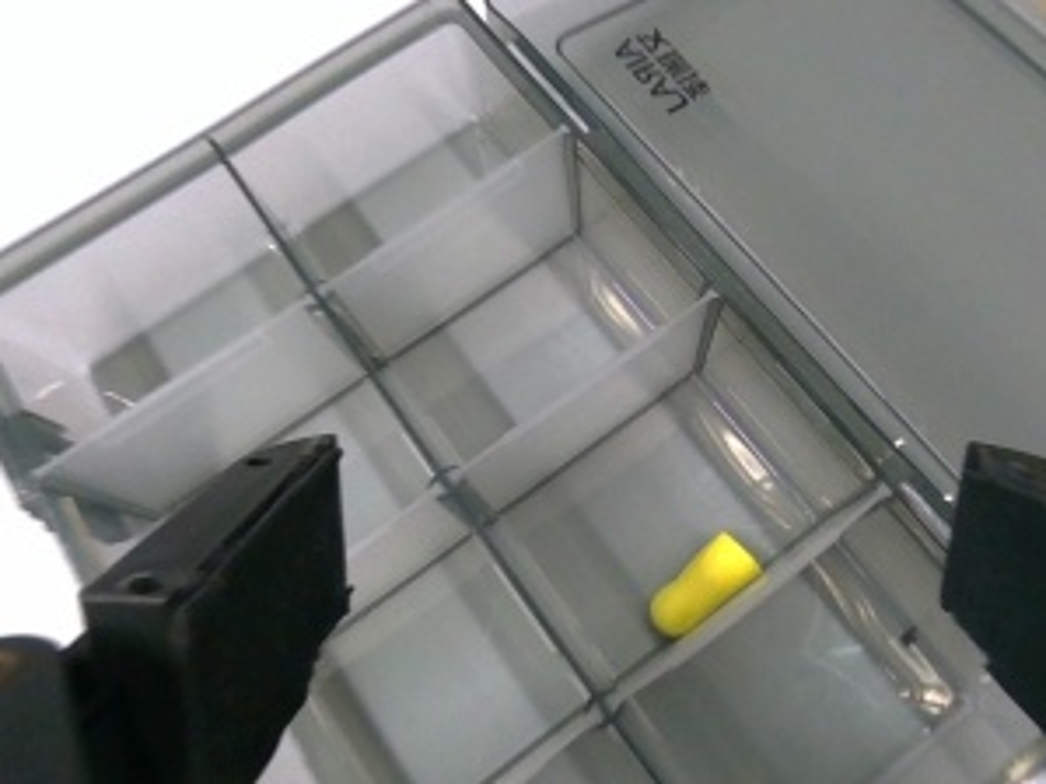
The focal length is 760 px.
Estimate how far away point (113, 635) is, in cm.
6.2
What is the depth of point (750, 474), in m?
0.176
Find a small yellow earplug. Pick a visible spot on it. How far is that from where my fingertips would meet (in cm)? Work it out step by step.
Where the fingertips would meet: pixel (629, 464), depth ≈ 11.2 cm
Small yellow earplug: pixel (722, 568), depth ≈ 15.8 cm
Ahead = object depth - fingertip depth = 15.8 - 11.2 = 4.6 cm
Right of the fingertips ≈ 2.3 cm
Down from the fingertips ≈ 2.4 cm
Distance = √(ahead² + right² + down²) = √(4.6² + 2.3² + 2.4²) = 5.7 cm
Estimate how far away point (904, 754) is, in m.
0.157
